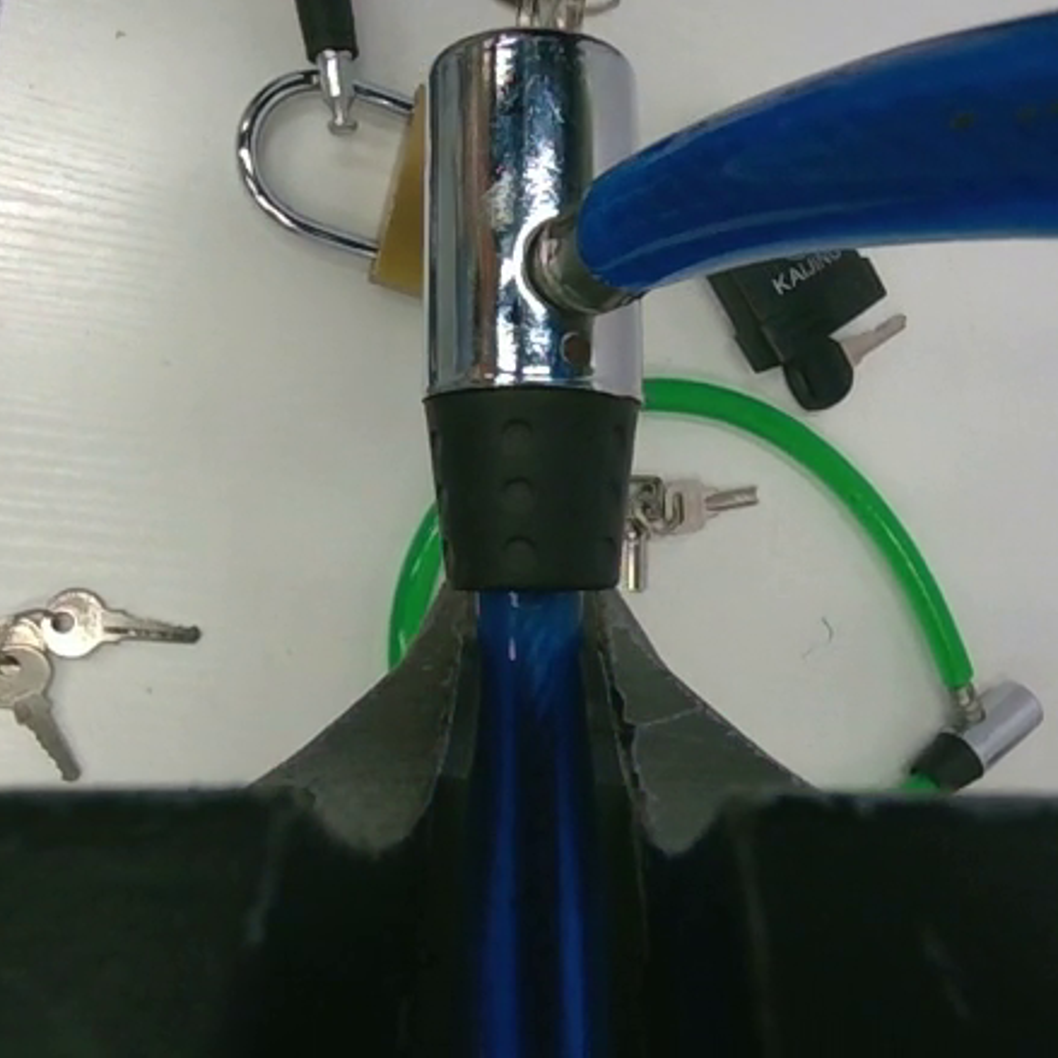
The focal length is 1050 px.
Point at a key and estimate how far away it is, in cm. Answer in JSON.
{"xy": [83, 625], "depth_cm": 30.1}
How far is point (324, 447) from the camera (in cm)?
33.0
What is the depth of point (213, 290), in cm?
31.9
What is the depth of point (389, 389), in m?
0.338
